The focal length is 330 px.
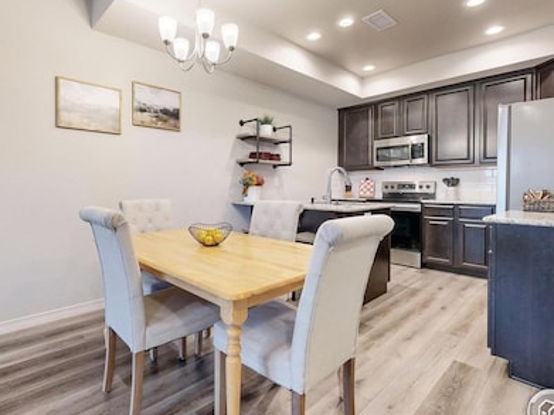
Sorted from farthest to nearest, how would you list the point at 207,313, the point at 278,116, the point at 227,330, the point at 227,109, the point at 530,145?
the point at 278,116
the point at 227,109
the point at 530,145
the point at 207,313
the point at 227,330

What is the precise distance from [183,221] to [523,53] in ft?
13.4

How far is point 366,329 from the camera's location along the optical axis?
2565mm

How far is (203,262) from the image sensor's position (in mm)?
1553

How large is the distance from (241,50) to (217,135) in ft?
2.95

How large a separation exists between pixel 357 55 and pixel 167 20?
3.00 meters

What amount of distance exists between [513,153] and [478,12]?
68.8 inches

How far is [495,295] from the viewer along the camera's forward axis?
6.58 feet

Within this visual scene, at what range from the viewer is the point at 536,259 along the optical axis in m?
1.86

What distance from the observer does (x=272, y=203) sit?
2.58 meters

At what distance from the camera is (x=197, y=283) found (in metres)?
1.24

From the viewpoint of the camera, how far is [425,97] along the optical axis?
4860mm

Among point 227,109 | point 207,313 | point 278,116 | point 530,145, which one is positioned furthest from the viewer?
point 278,116

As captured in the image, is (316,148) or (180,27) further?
(316,148)

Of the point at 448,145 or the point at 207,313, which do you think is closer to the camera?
the point at 207,313

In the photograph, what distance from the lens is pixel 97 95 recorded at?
280 cm

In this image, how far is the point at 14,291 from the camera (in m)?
2.33

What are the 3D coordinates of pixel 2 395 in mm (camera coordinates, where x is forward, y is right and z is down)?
(1535, -1434, 981)

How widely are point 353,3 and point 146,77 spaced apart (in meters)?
2.02

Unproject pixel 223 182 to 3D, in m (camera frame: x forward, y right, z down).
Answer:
(3.86, -0.66, -0.28)

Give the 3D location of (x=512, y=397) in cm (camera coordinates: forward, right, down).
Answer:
(175, 118, 98)

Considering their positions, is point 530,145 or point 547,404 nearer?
point 547,404

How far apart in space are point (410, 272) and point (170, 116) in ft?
11.0
